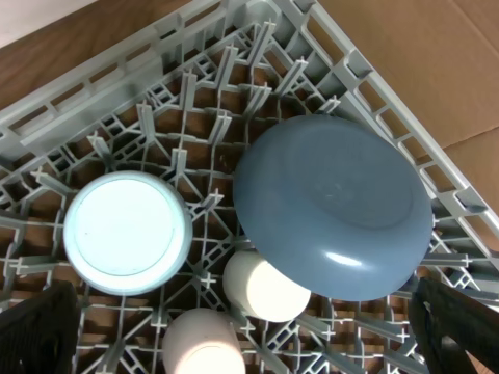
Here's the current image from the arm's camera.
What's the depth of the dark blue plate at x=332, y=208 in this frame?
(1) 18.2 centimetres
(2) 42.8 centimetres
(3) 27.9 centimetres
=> (3) 27.9 centimetres
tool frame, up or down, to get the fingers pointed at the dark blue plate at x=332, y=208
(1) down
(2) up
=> (1) down
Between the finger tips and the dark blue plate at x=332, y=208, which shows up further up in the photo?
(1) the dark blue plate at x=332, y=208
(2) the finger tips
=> (1) the dark blue plate at x=332, y=208
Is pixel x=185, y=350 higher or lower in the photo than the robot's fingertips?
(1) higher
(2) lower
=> (2) lower
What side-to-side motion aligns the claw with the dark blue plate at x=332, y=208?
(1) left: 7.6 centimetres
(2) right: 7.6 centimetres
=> (2) right: 7.6 centimetres
